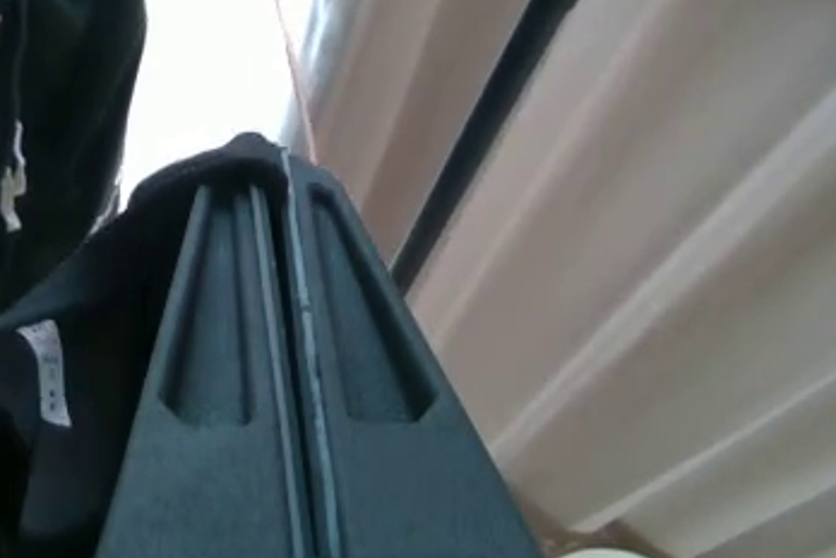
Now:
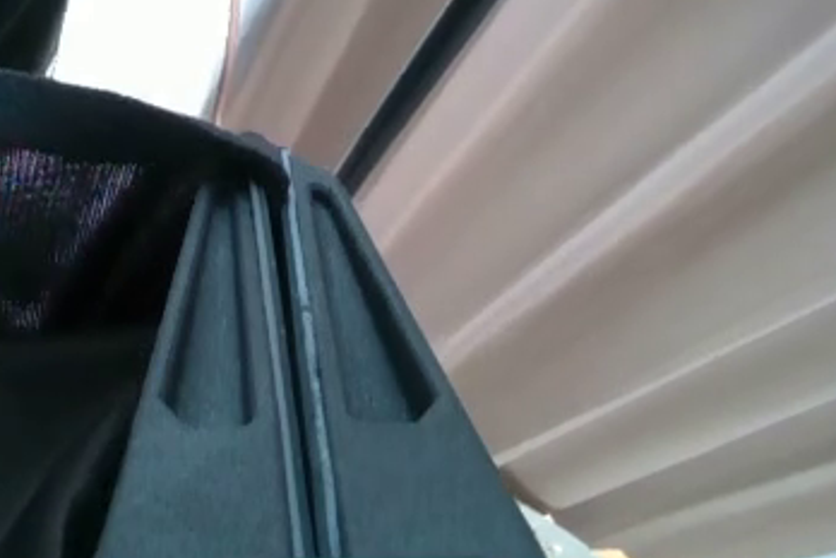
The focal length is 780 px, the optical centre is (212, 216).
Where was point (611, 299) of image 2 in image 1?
[695, 340]
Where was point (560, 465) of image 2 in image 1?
[676, 514]
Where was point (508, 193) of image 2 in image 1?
[571, 249]
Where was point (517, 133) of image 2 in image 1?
[571, 191]
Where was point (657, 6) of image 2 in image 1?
[685, 58]
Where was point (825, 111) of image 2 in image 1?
out of view
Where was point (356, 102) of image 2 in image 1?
[409, 181]
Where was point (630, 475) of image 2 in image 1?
[751, 520]
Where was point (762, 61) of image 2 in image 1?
[798, 98]
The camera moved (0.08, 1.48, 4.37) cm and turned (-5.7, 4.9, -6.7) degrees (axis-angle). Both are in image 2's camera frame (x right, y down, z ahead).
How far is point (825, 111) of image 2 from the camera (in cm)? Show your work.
In image 1: out of view, so can't triangulate
Estimated depth: about 61.5 cm
